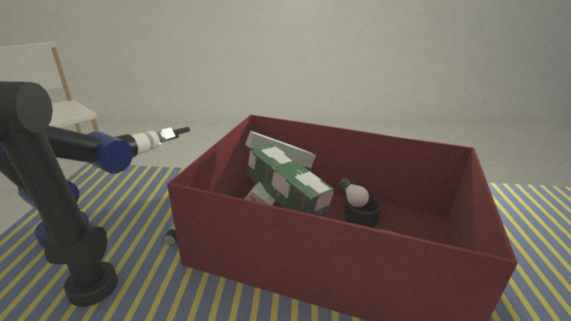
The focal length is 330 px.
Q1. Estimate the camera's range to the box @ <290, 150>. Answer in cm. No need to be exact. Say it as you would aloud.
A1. eighty-three centimetres

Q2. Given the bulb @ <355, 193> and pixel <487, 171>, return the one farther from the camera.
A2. pixel <487, 171>

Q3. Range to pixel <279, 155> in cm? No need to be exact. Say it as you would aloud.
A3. seventy-five centimetres

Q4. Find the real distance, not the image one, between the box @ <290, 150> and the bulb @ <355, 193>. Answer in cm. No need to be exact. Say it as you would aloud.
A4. twenty centimetres

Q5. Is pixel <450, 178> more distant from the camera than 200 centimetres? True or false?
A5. false

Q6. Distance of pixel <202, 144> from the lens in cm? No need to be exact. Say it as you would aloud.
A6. two hundred seventy-seven centimetres

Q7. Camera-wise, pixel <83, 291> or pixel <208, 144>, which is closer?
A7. pixel <83, 291>

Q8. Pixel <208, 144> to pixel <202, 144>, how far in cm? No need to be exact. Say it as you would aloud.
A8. four centimetres

